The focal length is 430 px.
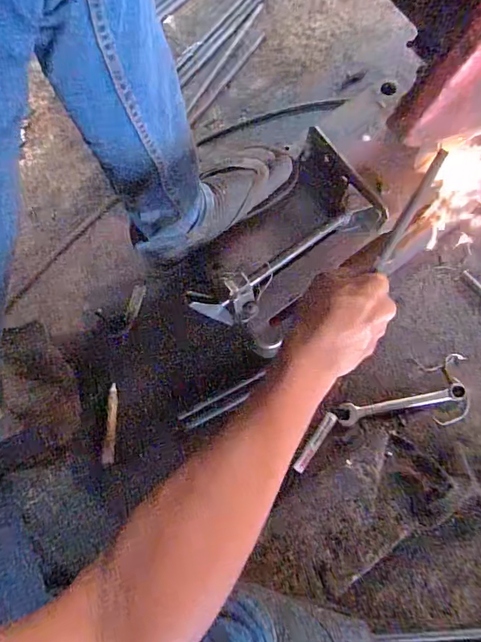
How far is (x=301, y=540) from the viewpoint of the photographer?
575mm

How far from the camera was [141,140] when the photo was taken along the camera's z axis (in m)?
0.417

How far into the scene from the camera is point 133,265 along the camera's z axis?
0.733 meters

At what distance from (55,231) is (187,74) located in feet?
1.262

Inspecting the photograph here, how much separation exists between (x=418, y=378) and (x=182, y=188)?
0.459 m

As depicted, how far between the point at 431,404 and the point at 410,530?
18.8cm

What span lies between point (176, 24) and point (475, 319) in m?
0.791

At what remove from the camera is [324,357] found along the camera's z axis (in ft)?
1.187

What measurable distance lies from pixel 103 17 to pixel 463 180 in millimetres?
596

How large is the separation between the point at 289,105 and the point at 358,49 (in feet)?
0.572

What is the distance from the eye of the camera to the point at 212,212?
0.586 m

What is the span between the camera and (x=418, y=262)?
72.4 centimetres

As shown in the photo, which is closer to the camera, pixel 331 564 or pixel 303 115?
pixel 331 564

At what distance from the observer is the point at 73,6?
0.986ft

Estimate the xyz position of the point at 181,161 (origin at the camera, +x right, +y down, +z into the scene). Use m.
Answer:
(-0.066, -0.177, 0.483)

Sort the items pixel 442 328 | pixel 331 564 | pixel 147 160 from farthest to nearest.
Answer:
pixel 442 328 → pixel 331 564 → pixel 147 160

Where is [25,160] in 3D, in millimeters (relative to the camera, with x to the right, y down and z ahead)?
(-388, -289, 782)

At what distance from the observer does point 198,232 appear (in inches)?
22.80

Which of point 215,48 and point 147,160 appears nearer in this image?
point 147,160

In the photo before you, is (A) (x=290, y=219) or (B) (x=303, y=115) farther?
(B) (x=303, y=115)

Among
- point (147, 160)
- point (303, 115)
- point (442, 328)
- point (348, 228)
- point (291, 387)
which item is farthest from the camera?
point (303, 115)

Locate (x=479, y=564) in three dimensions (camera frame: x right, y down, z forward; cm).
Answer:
(34.9, 35.7, 63.5)

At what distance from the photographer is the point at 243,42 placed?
0.834 m
